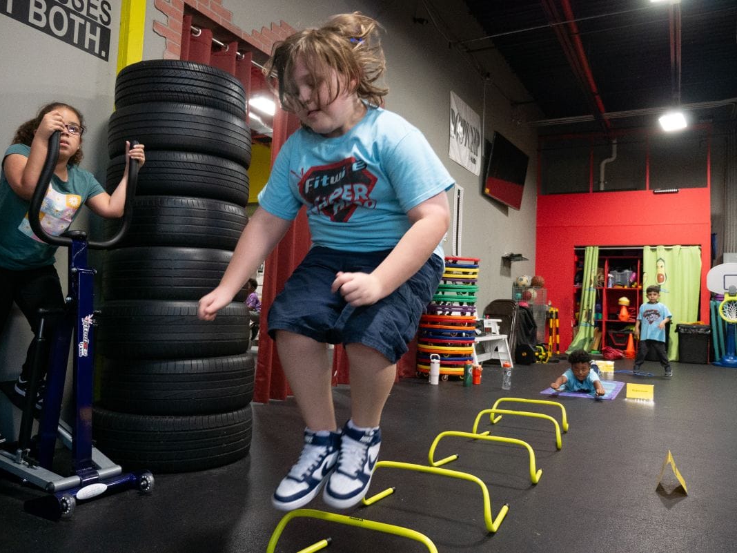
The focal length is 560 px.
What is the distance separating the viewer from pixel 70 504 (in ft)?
6.11

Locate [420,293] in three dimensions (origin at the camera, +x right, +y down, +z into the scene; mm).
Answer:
(122, 39, 1309)

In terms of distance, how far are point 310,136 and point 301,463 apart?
781mm

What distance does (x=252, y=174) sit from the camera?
27.9ft

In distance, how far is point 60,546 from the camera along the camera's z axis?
5.54 feet

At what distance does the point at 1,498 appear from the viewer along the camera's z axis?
204 cm

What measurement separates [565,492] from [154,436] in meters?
1.76

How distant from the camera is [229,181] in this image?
2637 mm

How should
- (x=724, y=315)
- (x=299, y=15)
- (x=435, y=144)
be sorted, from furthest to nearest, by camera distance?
(x=724, y=315) → (x=435, y=144) → (x=299, y=15)

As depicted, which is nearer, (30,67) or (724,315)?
(30,67)

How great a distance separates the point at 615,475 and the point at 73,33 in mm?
3380

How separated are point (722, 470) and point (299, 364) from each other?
2.55 metres

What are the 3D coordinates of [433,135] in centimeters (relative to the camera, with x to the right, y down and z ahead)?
(76, -165, 657)

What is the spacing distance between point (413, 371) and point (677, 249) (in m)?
6.18

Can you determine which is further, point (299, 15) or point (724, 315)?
point (724, 315)

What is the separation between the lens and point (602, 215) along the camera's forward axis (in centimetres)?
1030

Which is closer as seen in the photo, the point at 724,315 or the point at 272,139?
the point at 272,139

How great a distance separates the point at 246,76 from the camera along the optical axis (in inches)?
151

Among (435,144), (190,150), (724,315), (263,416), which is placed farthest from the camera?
(724,315)

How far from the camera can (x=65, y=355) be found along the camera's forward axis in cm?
212

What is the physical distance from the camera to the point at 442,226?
1.18m

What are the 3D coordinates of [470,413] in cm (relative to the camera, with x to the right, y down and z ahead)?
(76, 102, 415)

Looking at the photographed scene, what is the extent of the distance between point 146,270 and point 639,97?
9967mm
